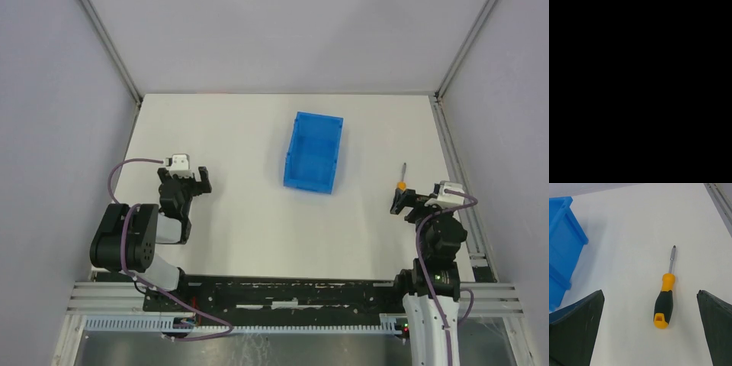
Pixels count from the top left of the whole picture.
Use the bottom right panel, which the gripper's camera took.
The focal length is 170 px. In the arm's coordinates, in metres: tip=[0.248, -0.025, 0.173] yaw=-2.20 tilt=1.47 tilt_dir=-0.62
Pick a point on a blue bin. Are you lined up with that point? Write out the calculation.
Blue bin: pixel (552, 278)
Spot straight below the gripper: (662, 336)
Offset right in the picture: about -0.205 m
Offset up in the picture: about 0.101 m
Picture right, in the arm's axes = (cos(yaw), sin(yaw)) = (cos(-2.20), sin(-2.20)) = (-0.589, -0.808)
Picture up, in the arm's axes = (-sin(yaw), cos(yaw)) = (0.808, -0.589)
Move = offset right * picture right + offset up * picture up = -0.205 * (-0.589, -0.808) + 0.101 * (0.808, -0.589) = (0.202, 0.106) m
Goal = tip + move = (0.248, -0.025) + (0.202, 0.106) = (0.450, 0.081) m
Length of the move = sqrt(0.202^2 + 0.106^2) = 0.228 m
Lined up (within 0.02 m)? 0.228 >= 0.02, so no
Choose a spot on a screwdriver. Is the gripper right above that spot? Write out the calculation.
Screwdriver: pixel (664, 298)
Spot straight below the gripper: (662, 336)
Offset right in the picture: about 0.008 m
Offset up in the picture: about 0.058 m
Picture right, in the arm's axes = (cos(yaw), sin(yaw)) = (cos(-2.20), sin(-2.20)) = (-0.589, -0.808)
Picture up, in the arm's axes = (-sin(yaw), cos(yaw)) = (0.808, -0.589)
Move = offset right * picture right + offset up * picture up = 0.008 * (-0.589, -0.808) + 0.058 * (0.808, -0.589) = (0.042, -0.041) m
Goal = tip + move = (0.248, -0.025) + (0.042, -0.041) = (0.290, -0.066) m
Length of the move = sqrt(0.042^2 + (-0.041)^2) = 0.059 m
Lined up (within 0.02 m)? 0.059 >= 0.02, so no
